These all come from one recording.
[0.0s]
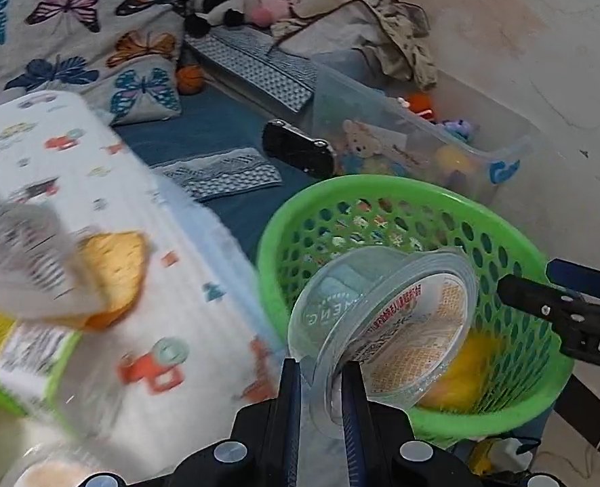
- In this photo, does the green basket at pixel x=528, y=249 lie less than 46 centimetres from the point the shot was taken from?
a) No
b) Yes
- b
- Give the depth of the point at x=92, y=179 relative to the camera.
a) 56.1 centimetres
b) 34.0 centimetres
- b
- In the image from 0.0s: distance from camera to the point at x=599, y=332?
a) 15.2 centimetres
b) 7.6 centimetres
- a
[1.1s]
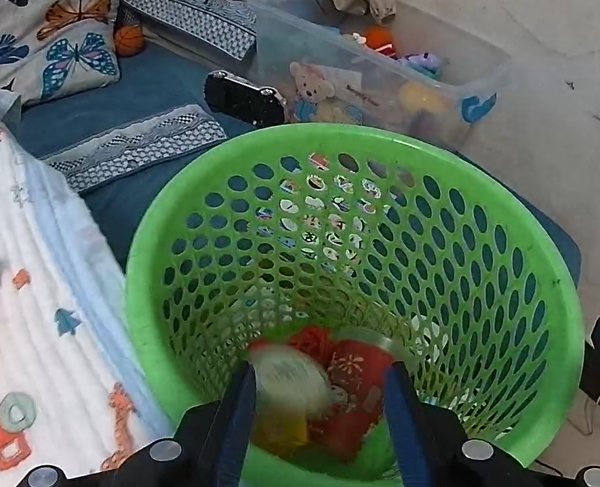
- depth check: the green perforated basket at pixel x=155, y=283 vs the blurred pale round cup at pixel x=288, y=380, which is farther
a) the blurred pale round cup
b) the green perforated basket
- a
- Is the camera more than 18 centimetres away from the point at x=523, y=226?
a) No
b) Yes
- b
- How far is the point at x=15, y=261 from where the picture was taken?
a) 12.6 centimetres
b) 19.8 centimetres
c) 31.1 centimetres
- b
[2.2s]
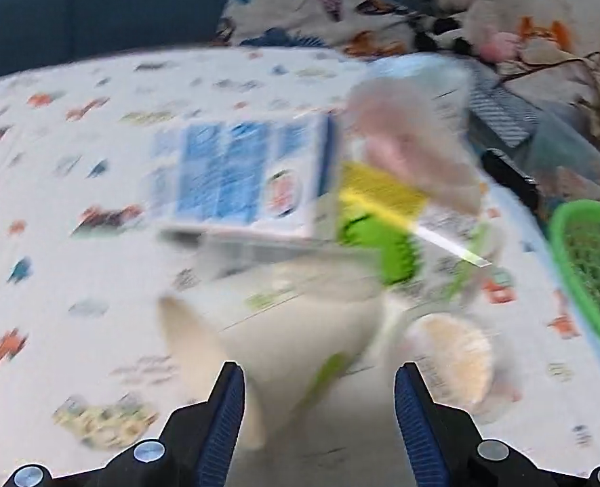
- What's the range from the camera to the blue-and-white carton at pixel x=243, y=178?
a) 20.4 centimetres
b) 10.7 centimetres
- a
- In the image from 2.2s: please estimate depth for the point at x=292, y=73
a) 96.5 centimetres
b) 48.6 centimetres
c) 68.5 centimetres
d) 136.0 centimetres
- b
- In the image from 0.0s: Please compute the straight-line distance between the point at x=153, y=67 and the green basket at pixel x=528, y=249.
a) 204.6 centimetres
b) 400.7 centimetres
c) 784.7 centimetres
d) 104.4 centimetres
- d
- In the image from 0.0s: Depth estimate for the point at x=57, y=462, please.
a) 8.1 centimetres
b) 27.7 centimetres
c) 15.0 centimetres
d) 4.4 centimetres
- c
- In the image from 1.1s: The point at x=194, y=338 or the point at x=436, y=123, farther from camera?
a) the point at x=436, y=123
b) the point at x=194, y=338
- a
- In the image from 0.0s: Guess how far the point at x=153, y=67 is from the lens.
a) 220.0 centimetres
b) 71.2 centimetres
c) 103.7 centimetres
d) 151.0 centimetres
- c
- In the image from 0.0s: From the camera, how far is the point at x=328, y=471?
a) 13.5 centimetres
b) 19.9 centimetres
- b
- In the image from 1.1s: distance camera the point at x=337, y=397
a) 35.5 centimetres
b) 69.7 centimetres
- a
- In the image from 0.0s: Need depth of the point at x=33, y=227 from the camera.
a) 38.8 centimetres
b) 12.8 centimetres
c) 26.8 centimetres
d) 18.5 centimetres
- d
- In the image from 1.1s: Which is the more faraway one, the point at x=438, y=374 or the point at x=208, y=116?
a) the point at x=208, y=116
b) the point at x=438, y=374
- a
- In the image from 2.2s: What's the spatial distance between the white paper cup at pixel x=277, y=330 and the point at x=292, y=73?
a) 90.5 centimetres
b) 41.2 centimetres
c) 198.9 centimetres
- b
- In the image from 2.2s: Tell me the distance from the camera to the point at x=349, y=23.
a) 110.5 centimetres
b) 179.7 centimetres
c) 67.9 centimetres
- a
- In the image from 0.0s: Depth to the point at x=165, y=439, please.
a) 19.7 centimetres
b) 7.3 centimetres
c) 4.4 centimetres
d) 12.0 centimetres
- a
